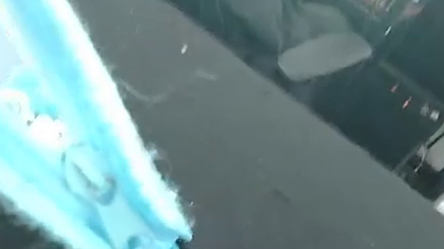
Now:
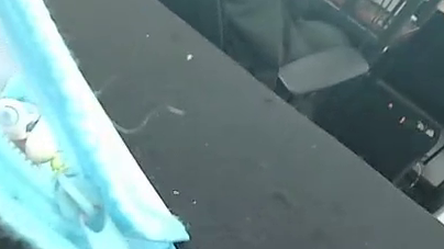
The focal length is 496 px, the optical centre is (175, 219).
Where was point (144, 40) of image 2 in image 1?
[138, 31]
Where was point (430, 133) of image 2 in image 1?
[434, 116]
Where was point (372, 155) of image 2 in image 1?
[373, 139]
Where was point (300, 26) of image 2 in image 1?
[300, 10]
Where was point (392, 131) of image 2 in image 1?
[396, 115]
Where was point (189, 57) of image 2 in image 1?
[184, 49]
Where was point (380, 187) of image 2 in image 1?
[383, 181]
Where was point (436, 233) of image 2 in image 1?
[441, 228]
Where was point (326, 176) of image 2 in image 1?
[328, 171]
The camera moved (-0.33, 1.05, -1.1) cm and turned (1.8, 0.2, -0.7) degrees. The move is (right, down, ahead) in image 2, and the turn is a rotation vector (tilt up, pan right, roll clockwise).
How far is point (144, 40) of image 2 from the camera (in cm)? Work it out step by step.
Same point in image 1: (138, 31)
Lens distortion: small
Without the rotation = (138, 31) rotated by (-1.8, -0.2, 0.7) degrees = (139, 48)
Parallax in y = 48 - 40 = 8 px, too small to triangulate
Depth by eye: about 41.5 cm
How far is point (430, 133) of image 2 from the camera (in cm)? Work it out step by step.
Same point in image 1: (434, 116)
Lens distortion: small
Without the rotation = (434, 116) rotated by (-1.8, -0.2, 0.7) degrees = (431, 135)
Parallax in y = 135 - 133 = 2 px, too small to triangulate
Depth by eye: about 152.9 cm
